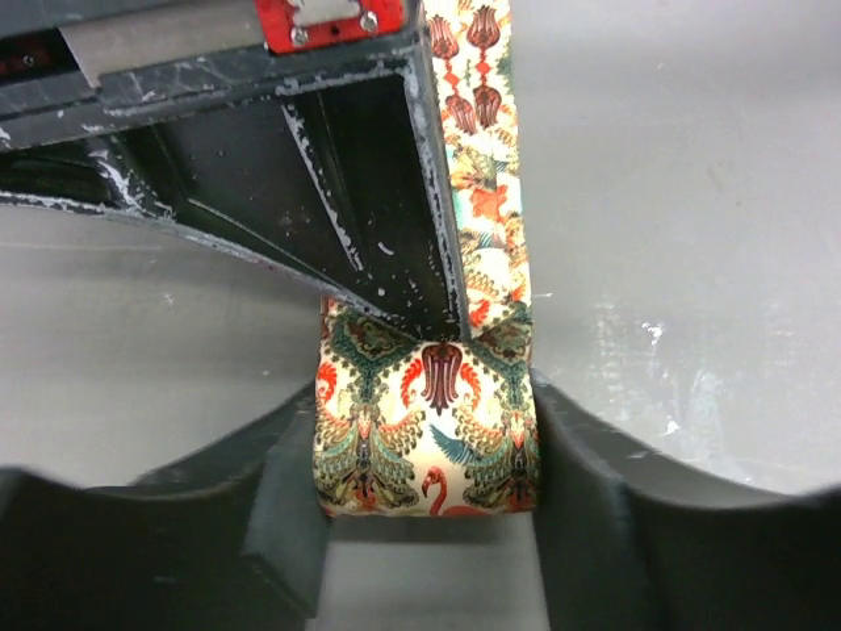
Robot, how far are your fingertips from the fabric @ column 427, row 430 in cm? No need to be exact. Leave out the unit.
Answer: 4
